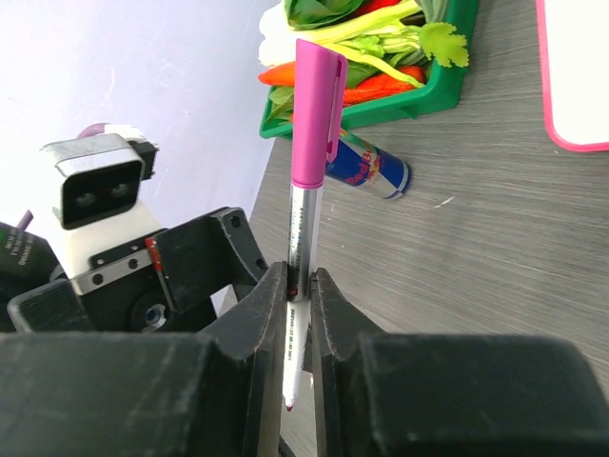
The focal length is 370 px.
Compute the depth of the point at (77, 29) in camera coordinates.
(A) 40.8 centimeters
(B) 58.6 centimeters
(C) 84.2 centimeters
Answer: (B)
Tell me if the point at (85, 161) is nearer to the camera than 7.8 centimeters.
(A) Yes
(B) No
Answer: (B)
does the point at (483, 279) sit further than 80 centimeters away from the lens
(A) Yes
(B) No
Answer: (B)
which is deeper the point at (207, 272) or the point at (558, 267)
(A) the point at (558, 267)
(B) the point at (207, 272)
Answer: (A)
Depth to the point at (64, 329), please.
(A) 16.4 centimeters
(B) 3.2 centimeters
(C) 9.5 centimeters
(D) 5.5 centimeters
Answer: (A)
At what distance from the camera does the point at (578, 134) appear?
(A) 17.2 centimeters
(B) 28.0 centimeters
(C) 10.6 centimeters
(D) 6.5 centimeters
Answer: (B)
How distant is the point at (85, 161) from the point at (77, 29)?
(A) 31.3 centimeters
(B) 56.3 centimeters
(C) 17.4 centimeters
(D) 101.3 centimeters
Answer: (B)
